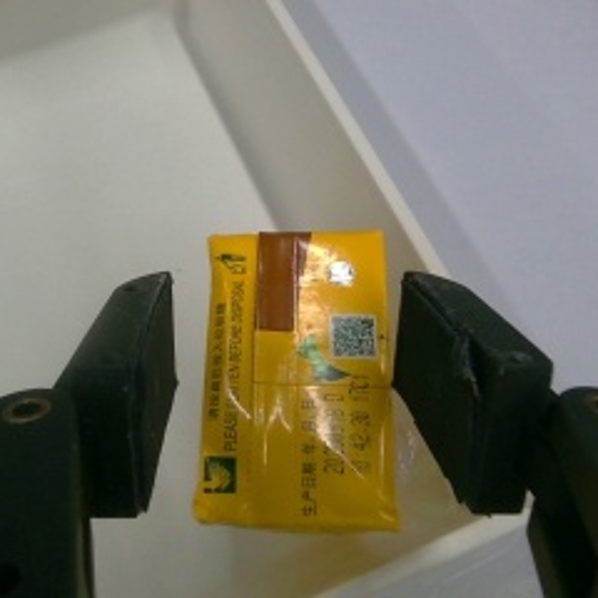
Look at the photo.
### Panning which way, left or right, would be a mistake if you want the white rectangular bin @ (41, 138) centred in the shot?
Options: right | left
right

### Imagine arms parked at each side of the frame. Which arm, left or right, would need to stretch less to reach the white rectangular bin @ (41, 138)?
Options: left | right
left

